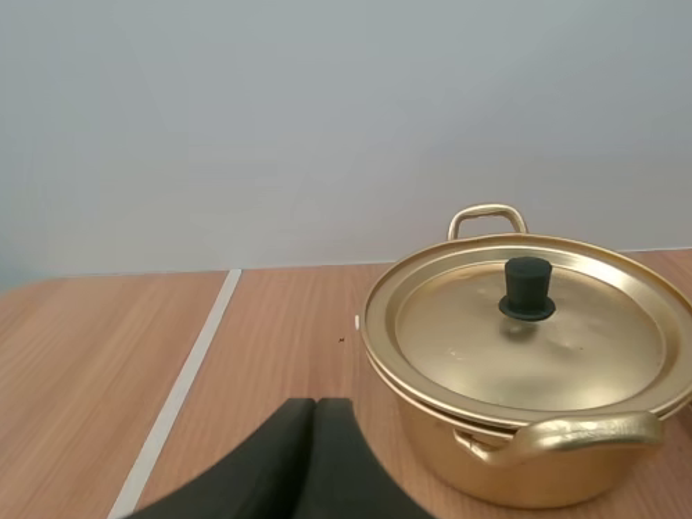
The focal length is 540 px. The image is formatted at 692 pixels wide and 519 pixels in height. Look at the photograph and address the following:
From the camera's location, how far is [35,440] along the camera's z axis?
327mm

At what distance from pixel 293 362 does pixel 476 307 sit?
149 millimetres

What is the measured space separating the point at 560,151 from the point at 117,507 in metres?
0.394

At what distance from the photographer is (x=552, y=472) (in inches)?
8.69

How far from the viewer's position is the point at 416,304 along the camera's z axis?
0.297 metres

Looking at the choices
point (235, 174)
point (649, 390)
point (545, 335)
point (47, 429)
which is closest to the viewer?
point (649, 390)

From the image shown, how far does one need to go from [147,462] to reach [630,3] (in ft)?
1.430

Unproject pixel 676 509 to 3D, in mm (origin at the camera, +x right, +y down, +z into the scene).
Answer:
(157, 119, 241)

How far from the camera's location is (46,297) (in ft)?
1.608

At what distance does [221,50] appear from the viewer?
0.414 meters

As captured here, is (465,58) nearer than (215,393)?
No

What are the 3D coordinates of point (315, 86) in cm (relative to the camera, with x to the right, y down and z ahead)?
(-2.3, -13.2, 42.1)

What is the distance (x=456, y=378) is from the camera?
0.780 feet

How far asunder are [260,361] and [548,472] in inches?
8.47

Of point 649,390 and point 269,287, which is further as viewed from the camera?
point 269,287

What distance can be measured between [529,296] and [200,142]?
0.304m

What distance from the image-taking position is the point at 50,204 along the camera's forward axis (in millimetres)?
487

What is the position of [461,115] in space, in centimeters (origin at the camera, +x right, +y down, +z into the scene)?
(9.1, -11.2, 42.4)

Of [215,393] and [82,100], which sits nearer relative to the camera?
[215,393]

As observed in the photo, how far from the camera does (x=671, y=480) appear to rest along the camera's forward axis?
0.256m

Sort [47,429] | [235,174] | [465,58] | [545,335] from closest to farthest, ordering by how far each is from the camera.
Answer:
[545,335] → [47,429] → [465,58] → [235,174]

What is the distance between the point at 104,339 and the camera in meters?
0.422

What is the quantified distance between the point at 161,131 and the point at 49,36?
0.325 feet
